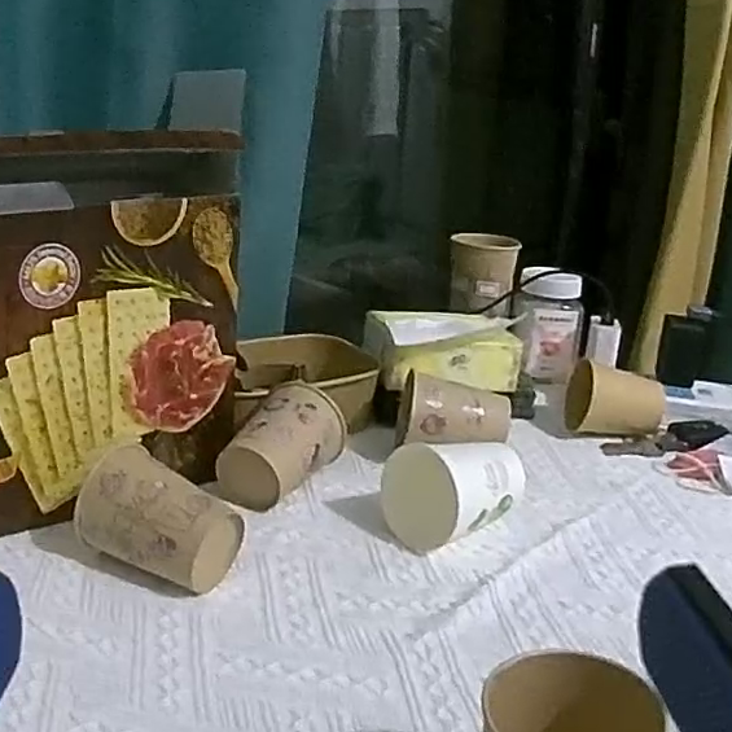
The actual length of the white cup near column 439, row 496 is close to 3.8 inches.
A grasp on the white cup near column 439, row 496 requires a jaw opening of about 2.4 inches.
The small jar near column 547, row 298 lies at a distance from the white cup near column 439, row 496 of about 14.6 inches.
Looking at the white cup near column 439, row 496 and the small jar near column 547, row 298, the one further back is the small jar.
